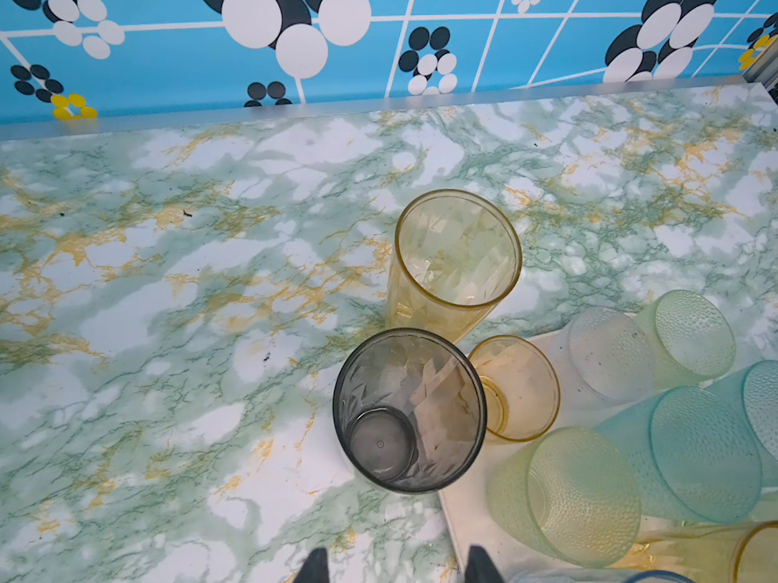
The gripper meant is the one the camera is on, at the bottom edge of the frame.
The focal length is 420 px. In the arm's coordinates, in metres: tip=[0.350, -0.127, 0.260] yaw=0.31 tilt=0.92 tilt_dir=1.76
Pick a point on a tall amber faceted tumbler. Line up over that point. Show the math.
Tall amber faceted tumbler: at (775, 574)
Going straight down, the gripper lands at: (336, 548)
Error right in the picture ≈ 0.228 m
Error up in the picture ≈ -0.012 m
Picture right, in the arm's axes = (cos(yaw), sin(yaw)) = (cos(0.31), sin(0.31)) = (0.952, 0.305)
Picture up, in the arm's axes = (-sin(yaw), cos(yaw)) = (-0.305, 0.952)
Move = error right × picture right + error up × picture up = 0.228 × (0.952, 0.305) + (-0.012) × (-0.305, 0.952) = (0.221, 0.058) m
Target = tip + move = (0.350, -0.127) + (0.221, 0.058) = (0.571, -0.069) m
Distance to move = √(0.221² + 0.058²) = 0.228 m
Lined up before the move (within 0.02 m)? 0.228 ≥ 0.02, so no
